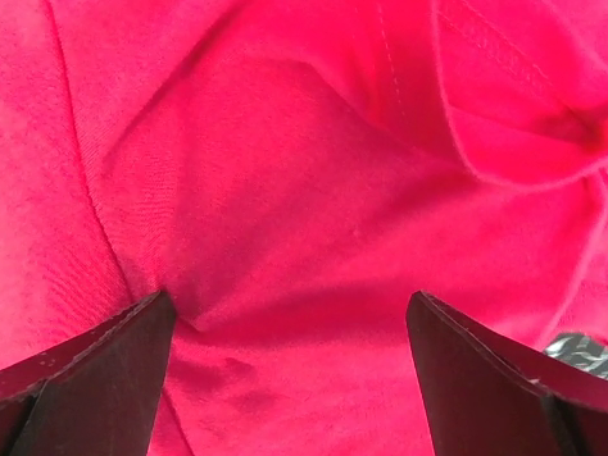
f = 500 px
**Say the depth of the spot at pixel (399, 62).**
13.0 centimeters

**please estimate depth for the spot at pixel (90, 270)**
13.3 centimeters

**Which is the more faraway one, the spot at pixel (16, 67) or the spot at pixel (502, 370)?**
the spot at pixel (16, 67)

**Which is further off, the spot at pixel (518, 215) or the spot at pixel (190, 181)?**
the spot at pixel (518, 215)

